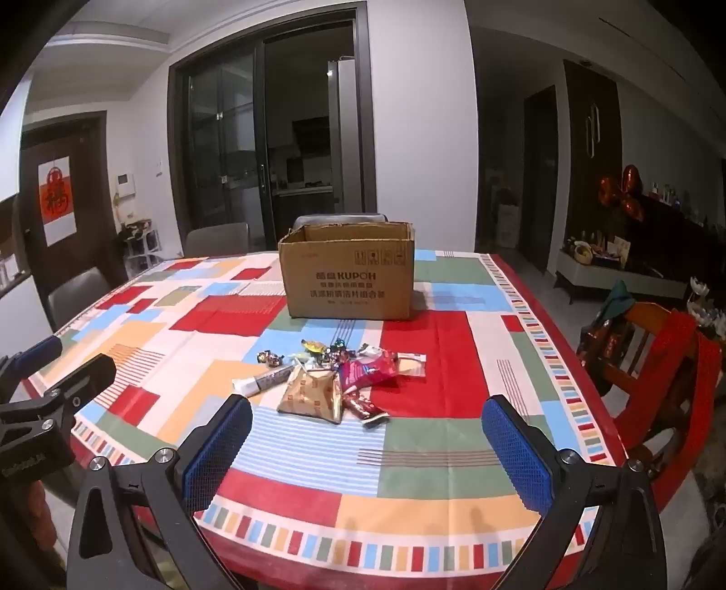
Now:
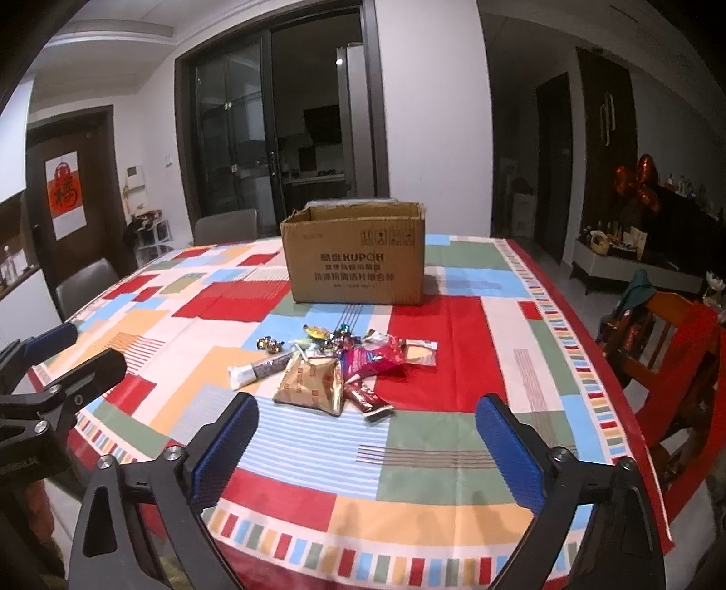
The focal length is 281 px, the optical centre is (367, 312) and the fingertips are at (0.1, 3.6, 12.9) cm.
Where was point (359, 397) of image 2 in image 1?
[357, 406]
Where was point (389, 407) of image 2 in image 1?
[385, 414]
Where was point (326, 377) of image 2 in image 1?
[326, 388]
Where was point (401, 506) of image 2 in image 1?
[399, 501]
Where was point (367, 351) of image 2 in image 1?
[363, 364]
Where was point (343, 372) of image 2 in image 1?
[341, 384]
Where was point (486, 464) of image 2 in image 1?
[474, 462]
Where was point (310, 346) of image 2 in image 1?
[309, 359]
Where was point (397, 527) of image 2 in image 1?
[397, 520]
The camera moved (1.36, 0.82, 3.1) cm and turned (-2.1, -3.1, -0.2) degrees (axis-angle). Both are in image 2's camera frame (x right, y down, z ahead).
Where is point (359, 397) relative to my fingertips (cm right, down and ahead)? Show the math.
Same point in image 1: (357, 406)
Lens distortion: small
Without the rotation = (357, 406) rotated by (2.1, 3.1, 0.2) degrees = (372, 395)
Shift in x = 372 - 359 = 13 px
Pixels from centre = 372 - 367 = 5 px
Depth = (focal length · move right - pixels from centre · move ahead) / shift = (281 · 1.36 - 5 · 3.1) / 13 = (382.16 - 15.5) / 13 = 366.66 / 13 = 28.2 cm
Right of the camera ≈ -0.8 cm
Down from the camera ≈ 8.9 cm
From the fingertips = (right, down, depth) - fingertips = (-0.8, 8.9, 28.2) - (0.1, 3.6, 12.9) = (-0.9, 5.3, 15.3) cm
Is that point where the fingertips would close? no
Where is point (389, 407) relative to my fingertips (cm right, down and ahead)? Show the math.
Same point in image 1: (385, 414)
Lens distortion: too large to triangulate
Depth by eye ≈ 27.8 cm
Right of the camera ≈ 2.4 cm
Down from the camera ≈ 9.8 cm
From the fingertips = (right, down, depth) - fingertips = (2.4, 9.8, 27.8) - (0.1, 3.6, 12.9) = (2.3, 6.2, 14.9) cm
Is that point where the fingertips would close? no
